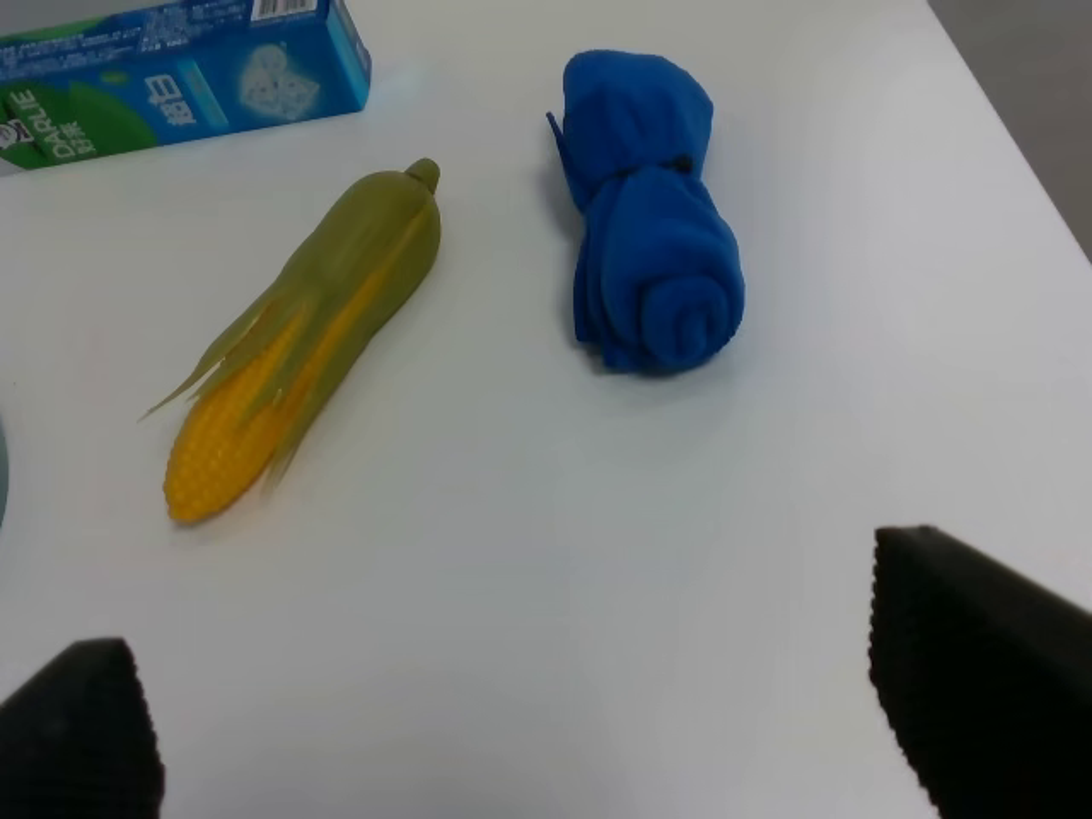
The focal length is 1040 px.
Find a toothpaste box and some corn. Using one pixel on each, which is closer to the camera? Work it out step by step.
Toothpaste box: at (180, 77), depth: about 50.4 cm
Corn: at (309, 342), depth: about 40.8 cm
Comparison: 40.8 < 50.4
Answer: corn
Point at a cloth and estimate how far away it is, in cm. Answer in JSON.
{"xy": [652, 212], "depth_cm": 40.0}
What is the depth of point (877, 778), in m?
0.32
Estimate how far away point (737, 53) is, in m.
0.54
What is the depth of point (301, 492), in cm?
41.1
